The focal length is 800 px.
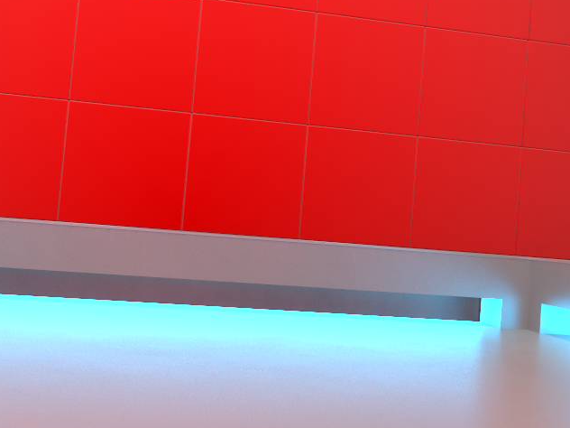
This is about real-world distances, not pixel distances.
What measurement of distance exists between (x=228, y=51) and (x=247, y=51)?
0.08 meters

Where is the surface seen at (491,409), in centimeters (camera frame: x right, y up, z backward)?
(35, -33, -133)

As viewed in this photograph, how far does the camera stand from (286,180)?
3.46 meters

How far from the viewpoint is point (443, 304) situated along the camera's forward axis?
9.60ft

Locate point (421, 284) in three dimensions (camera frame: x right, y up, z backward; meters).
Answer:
(0.47, -0.24, -2.71)

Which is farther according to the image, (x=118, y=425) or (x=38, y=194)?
(x=38, y=194)

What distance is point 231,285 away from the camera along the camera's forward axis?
9.27 ft

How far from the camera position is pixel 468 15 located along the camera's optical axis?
358 cm

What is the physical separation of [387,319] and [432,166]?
3.30 feet

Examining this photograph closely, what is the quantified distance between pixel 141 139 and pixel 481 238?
5.11 feet

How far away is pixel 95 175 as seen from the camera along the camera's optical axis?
336 centimetres

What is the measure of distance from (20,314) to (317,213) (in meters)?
1.56

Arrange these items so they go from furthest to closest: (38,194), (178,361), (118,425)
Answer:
(38,194) > (178,361) > (118,425)

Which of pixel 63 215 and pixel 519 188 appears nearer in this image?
pixel 63 215

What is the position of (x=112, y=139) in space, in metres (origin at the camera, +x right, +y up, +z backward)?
(-0.71, 0.31, -3.37)

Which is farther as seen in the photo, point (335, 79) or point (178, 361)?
point (335, 79)

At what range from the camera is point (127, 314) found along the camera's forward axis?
7.79ft

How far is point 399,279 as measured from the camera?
2699 mm

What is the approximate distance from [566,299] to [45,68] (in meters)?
2.23

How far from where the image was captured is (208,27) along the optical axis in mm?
3429

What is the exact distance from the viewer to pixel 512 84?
3.61m

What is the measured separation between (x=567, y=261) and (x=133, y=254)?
54.3 inches

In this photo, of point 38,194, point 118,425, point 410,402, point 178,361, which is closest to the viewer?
point 118,425
